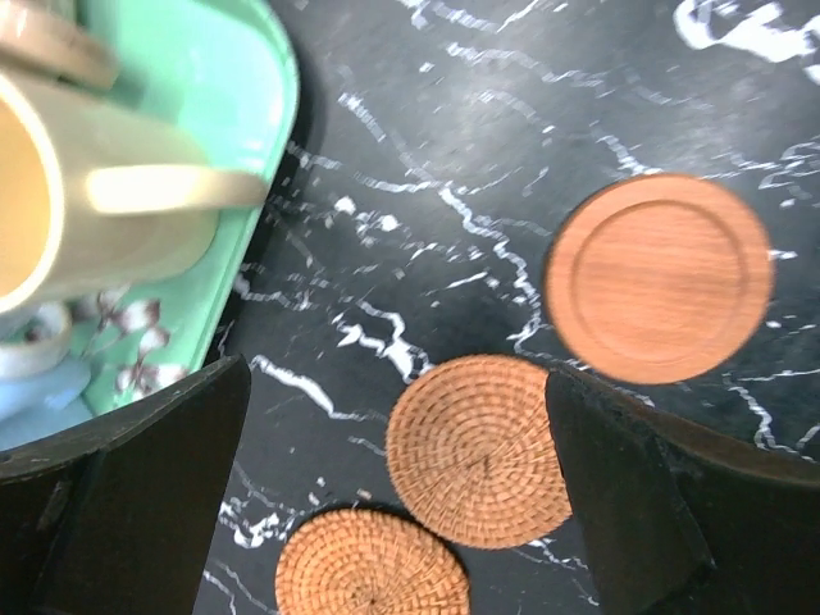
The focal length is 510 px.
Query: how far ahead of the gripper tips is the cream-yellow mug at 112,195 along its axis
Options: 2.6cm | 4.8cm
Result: 4.8cm
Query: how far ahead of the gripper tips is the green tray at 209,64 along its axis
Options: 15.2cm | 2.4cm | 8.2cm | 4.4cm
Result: 15.2cm
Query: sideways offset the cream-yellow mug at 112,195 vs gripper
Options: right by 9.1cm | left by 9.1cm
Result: left by 9.1cm
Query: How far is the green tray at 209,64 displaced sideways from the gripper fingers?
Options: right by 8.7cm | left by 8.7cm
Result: left by 8.7cm
